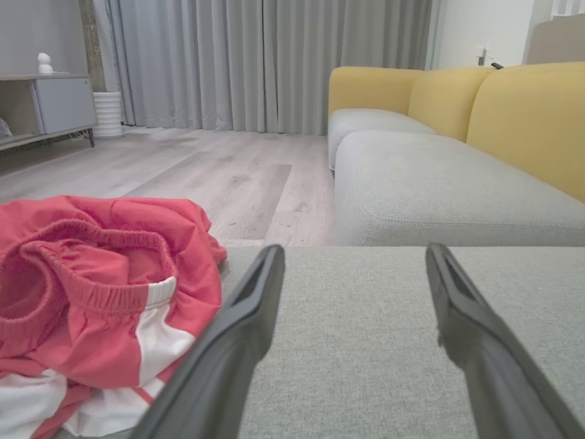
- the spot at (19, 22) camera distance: 101.3 in
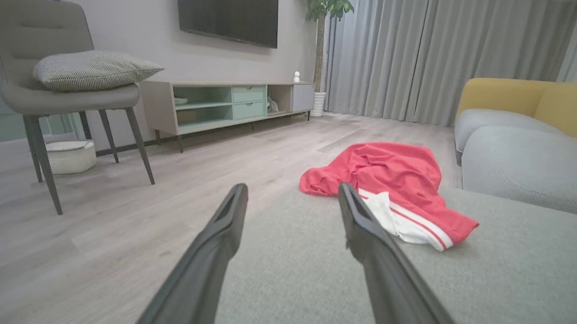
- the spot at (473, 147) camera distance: 46.1 in
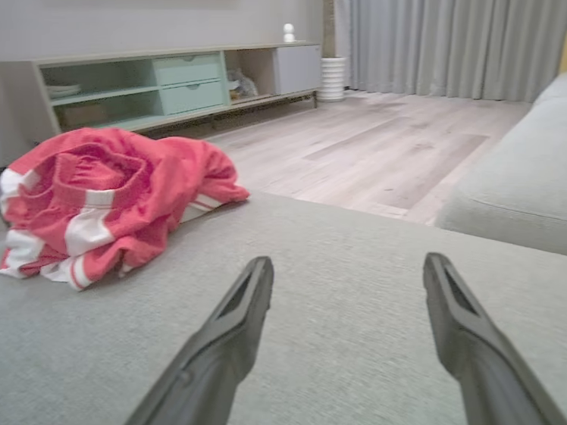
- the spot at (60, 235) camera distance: 13.5 in
